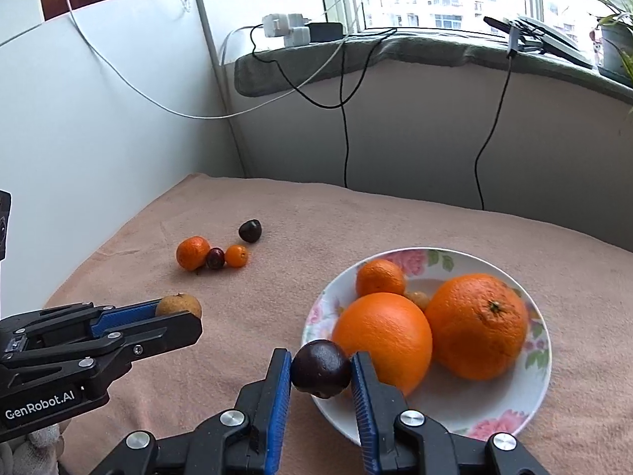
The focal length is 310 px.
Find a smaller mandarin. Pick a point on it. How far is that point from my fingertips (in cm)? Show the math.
Where the fingertips would meet: pixel (319, 366), depth ~ 12.9 cm
Smaller mandarin: pixel (380, 278), depth ~ 22.0 cm
Ahead = object depth - fingertip depth = 22.0 - 12.9 = 9.1 cm
Right of the fingertips ~ 4.4 cm
Down from the fingertips ~ -3.8 cm
Straight-line distance = sqrt(ahead**2 + right**2 + down**2) = sqrt(9.1**2 + 4.4**2 + (-3.8)**2) = 10.8 cm
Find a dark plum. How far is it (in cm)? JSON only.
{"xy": [321, 369], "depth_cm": 11.4}
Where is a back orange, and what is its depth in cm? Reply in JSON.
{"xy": [477, 326], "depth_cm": 16.7}
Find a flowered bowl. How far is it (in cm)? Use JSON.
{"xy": [507, 416], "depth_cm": 15.1}
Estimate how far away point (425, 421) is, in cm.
7.7
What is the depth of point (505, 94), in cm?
32.0
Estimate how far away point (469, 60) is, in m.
0.311
